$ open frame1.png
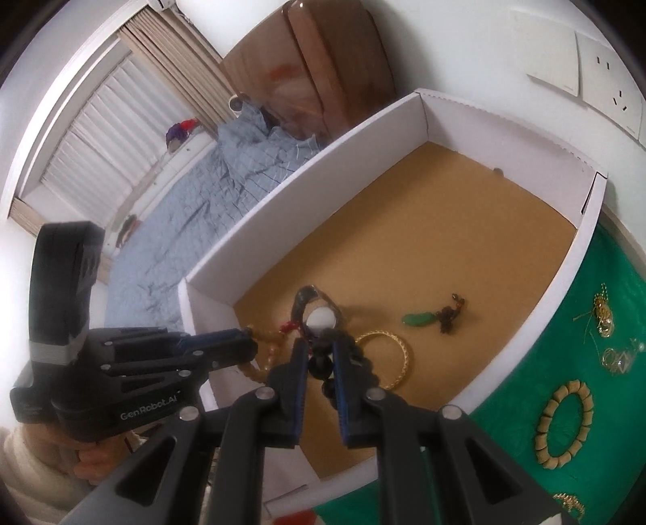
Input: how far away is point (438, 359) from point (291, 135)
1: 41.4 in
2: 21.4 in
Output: 1
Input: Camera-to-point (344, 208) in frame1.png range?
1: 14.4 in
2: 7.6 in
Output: 1
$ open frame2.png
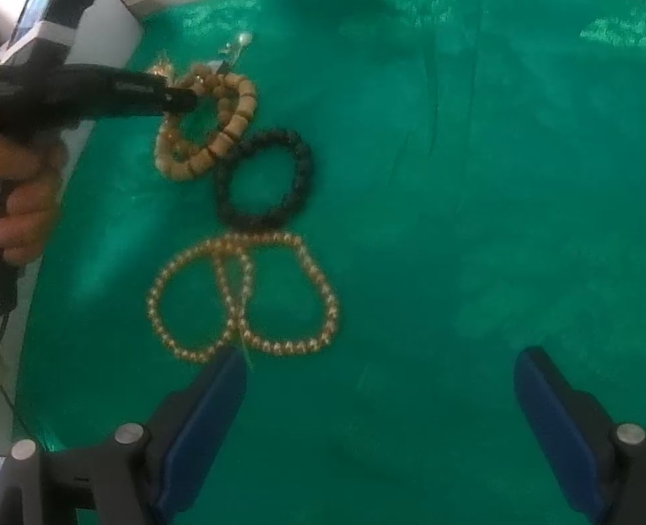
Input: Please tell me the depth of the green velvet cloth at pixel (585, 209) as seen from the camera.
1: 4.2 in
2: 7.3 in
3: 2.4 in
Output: 2
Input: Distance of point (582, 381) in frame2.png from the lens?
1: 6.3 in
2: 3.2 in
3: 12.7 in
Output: 1
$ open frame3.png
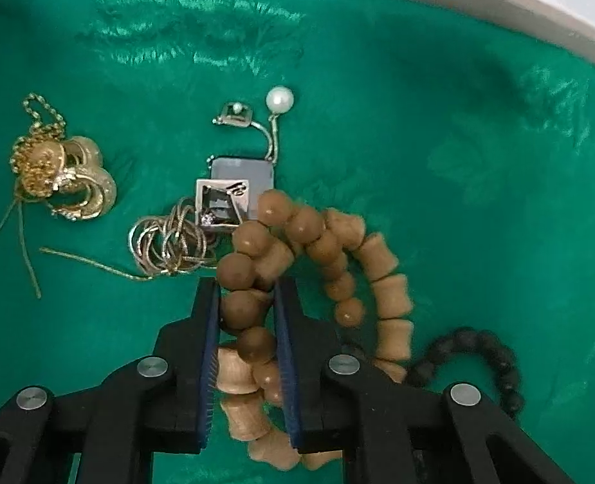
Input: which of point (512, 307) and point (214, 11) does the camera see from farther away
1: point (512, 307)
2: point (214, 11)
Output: 1
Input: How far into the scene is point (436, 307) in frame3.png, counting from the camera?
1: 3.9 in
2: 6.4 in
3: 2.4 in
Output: 2
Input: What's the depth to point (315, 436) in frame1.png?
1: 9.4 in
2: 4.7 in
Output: 1
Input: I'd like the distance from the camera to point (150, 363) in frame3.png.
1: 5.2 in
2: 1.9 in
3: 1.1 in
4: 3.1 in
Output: 4
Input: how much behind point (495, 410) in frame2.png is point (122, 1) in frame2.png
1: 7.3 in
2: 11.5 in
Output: 1
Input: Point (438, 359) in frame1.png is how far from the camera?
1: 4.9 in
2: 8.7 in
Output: 2
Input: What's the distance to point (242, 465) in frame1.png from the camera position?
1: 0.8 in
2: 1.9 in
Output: 2
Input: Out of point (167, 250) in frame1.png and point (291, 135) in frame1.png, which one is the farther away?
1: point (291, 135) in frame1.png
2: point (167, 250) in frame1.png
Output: 2
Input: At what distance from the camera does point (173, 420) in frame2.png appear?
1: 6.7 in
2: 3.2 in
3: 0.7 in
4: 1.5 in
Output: 2
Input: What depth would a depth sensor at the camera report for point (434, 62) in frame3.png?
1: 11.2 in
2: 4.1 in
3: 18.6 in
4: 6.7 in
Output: 4
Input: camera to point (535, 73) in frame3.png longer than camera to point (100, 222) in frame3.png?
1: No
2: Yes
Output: 2
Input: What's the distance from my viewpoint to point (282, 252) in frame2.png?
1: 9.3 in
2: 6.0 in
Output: 1
